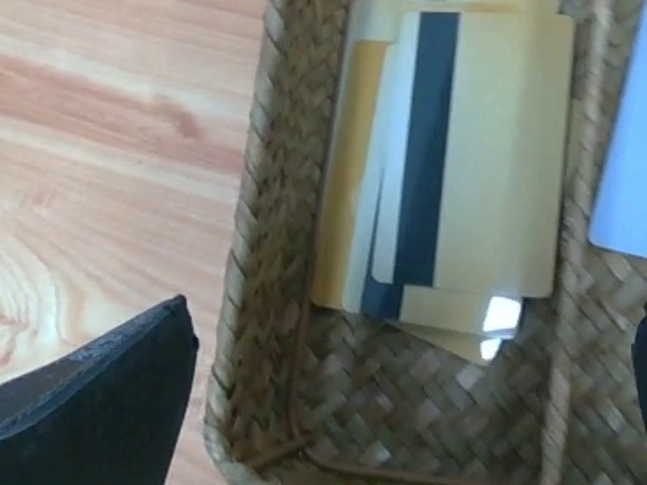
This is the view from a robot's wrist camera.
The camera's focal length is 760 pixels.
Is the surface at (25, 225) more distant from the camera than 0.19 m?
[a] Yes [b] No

a

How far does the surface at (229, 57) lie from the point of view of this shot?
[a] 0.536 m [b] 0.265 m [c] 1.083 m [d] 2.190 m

b

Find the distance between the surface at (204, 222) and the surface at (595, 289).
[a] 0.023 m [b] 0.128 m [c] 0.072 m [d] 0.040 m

b

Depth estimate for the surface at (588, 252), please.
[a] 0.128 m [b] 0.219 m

b

